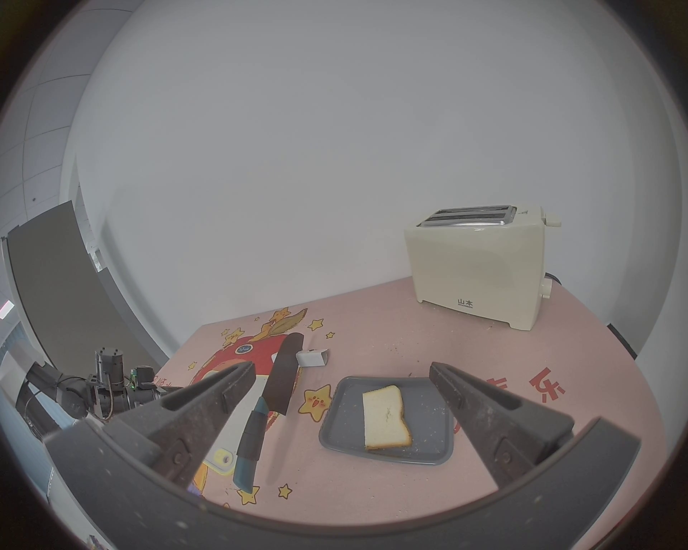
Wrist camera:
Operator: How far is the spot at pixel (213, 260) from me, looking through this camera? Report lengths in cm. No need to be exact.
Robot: 54
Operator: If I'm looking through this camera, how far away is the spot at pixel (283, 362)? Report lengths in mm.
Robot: 284
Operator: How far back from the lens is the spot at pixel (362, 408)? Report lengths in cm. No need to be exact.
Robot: 22
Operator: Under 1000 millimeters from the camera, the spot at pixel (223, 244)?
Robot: Yes.
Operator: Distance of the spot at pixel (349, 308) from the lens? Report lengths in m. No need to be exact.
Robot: 0.45
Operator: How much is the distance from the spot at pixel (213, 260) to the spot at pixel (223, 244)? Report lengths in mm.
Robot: 86
